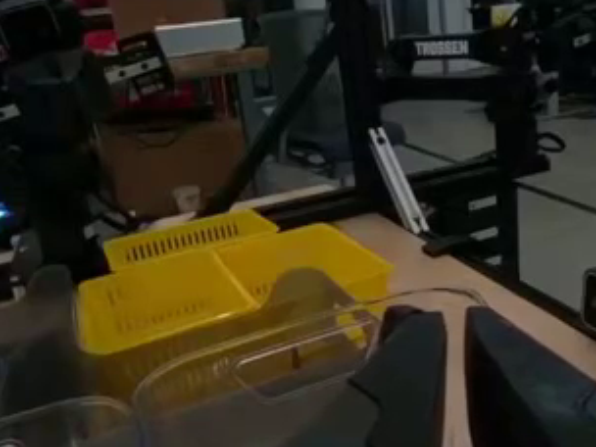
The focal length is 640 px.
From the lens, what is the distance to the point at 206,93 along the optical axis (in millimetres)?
2688

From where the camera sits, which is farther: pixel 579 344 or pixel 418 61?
pixel 418 61

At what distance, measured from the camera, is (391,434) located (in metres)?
0.062

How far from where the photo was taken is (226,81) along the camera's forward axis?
102.94 inches

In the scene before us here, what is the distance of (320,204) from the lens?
0.845m

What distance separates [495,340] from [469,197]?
2.507 ft

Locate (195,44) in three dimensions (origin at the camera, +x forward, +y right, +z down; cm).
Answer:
(249.2, -37.4, -67.4)

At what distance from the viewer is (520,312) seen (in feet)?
1.721

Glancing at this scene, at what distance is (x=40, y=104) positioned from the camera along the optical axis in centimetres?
54.7

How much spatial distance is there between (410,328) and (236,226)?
1.951 ft

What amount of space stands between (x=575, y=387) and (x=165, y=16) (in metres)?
2.907

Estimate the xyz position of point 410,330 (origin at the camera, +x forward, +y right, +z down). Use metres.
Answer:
(0.093, 0.017, 0.016)

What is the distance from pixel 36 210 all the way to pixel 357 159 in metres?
0.369

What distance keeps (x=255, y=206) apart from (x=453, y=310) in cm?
40.3

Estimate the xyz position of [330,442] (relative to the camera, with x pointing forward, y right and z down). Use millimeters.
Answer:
(61, 3, 21)

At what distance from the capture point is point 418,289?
600 millimetres

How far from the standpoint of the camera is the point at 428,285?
0.602 metres

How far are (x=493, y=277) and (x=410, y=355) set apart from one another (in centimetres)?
54.9

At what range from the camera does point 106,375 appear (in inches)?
18.73

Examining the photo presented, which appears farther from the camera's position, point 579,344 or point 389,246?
point 389,246
